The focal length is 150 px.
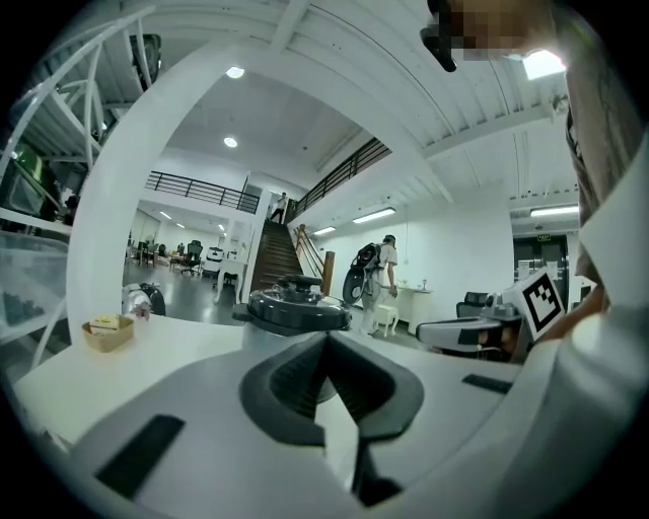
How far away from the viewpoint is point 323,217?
458.2 centimetres

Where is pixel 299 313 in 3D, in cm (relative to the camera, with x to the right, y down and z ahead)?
(-4.6, 10.3, 27.0)

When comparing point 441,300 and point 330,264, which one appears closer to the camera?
point 441,300

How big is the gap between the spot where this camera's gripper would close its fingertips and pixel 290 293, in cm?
24.4

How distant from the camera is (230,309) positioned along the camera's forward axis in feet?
6.888

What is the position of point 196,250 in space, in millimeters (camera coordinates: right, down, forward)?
(-4156, -241, 4089)

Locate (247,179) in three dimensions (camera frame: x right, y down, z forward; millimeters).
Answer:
(-3600, -3690, 6273)

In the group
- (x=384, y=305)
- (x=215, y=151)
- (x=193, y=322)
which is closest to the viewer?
(x=193, y=322)

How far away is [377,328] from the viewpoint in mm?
2327

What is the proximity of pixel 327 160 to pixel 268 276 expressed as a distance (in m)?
5.495

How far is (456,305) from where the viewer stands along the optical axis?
149.4 centimetres

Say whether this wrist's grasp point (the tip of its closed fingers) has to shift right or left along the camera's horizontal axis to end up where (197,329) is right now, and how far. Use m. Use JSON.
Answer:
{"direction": "left", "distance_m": 0.507}

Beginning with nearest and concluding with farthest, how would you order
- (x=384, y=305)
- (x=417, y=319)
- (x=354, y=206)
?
(x=417, y=319), (x=384, y=305), (x=354, y=206)

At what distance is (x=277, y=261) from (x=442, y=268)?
373.8cm

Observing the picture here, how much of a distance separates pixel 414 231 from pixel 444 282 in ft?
3.970

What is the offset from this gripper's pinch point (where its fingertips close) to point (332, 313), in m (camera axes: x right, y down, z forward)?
(0.007, 0.062, 0.196)

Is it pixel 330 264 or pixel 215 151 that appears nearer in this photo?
pixel 330 264

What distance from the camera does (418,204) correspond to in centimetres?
290.4

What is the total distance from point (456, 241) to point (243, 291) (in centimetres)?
371.7

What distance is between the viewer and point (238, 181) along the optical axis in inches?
226.75

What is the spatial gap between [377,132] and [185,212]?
285.27 inches

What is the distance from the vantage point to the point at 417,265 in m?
2.732

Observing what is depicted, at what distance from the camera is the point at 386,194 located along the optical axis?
9.534 feet

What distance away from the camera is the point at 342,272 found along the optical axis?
4.631m

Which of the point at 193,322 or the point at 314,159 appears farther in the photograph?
the point at 314,159

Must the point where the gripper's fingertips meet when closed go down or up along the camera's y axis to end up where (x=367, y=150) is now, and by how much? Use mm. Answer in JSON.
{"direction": "up", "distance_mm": 2356}

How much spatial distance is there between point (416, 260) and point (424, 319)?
3.884ft
